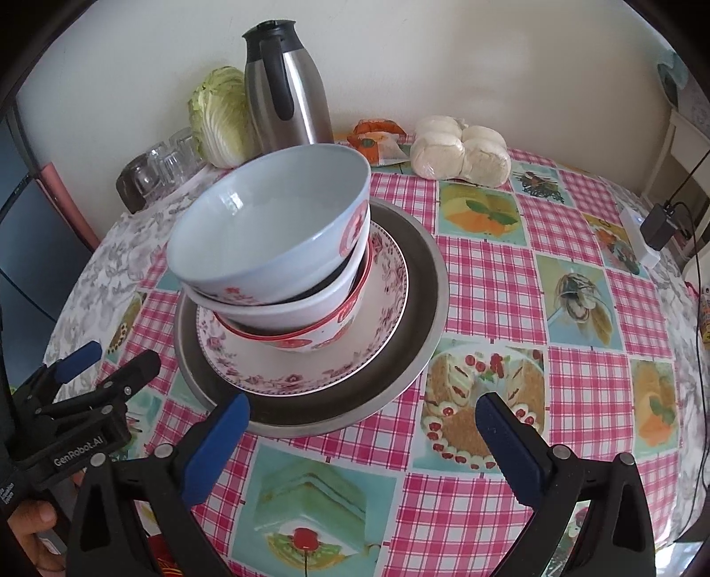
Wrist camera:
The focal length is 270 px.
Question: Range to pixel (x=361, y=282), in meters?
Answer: 0.160 meters

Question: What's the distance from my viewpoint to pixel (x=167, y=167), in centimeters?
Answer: 40.1 centimeters

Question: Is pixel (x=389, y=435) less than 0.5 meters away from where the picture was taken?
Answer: yes

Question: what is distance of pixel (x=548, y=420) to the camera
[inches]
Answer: 7.3 inches

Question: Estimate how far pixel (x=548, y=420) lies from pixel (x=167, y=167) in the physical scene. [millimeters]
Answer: 727 millimeters

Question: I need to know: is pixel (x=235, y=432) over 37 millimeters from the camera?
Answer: yes

